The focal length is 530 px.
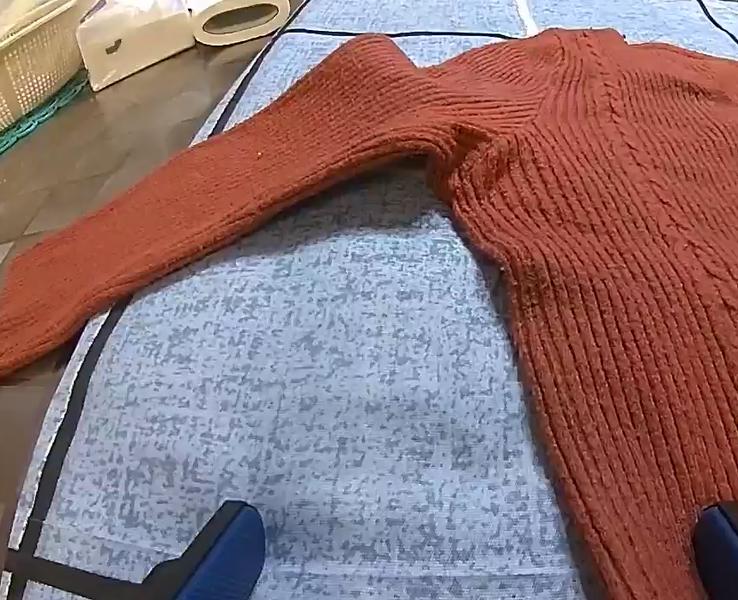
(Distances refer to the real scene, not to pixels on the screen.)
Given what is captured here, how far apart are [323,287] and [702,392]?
109 millimetres

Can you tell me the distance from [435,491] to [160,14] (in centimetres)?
42.5

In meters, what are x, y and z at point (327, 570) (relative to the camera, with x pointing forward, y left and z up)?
(0.103, 0.011, -0.057)

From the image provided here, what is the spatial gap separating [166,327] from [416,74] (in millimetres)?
133

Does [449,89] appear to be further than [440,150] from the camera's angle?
Yes

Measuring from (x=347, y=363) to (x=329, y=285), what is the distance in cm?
2.9

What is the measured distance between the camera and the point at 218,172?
0.20 meters

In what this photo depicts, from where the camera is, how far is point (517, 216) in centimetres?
16.0

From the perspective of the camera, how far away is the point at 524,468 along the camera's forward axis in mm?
112

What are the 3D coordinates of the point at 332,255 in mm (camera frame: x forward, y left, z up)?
(166, 12, 14)

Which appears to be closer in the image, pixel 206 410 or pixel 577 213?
pixel 206 410

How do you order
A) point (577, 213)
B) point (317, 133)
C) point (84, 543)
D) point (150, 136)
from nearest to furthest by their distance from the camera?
point (84, 543)
point (577, 213)
point (317, 133)
point (150, 136)

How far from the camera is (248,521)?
0.10 meters

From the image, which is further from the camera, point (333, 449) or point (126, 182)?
point (126, 182)

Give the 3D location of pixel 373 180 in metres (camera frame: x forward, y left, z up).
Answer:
(0.190, -0.001, 0.043)

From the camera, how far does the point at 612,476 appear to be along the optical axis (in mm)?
101

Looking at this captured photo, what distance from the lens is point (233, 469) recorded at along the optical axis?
122 millimetres

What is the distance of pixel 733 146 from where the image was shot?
0.18 metres

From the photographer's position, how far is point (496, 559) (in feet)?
0.32

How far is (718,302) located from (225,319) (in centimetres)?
14.3

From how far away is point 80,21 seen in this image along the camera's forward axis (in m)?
0.35

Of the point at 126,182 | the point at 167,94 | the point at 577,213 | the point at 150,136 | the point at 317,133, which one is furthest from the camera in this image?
the point at 167,94

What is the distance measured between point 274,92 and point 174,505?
20.5 cm
